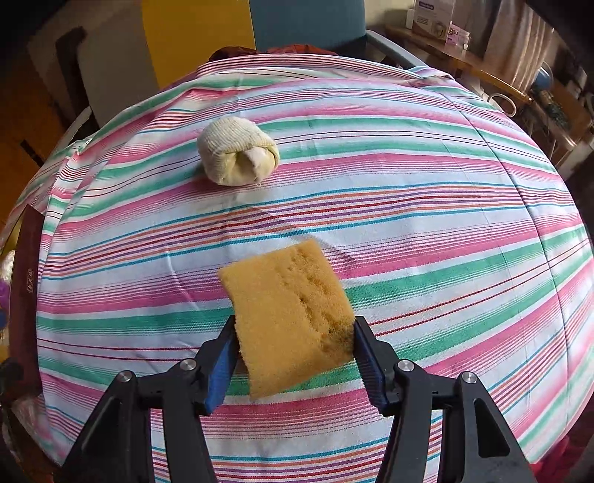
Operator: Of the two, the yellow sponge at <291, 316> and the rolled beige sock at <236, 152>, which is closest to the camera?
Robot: yellow sponge
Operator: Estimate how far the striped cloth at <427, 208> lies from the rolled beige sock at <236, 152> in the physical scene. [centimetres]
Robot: 15.5
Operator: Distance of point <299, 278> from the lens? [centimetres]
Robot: 11.1
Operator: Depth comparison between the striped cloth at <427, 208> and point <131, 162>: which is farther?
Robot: point <131, 162>
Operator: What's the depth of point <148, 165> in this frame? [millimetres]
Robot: 199
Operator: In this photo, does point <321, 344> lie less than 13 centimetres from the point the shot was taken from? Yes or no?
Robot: Yes.
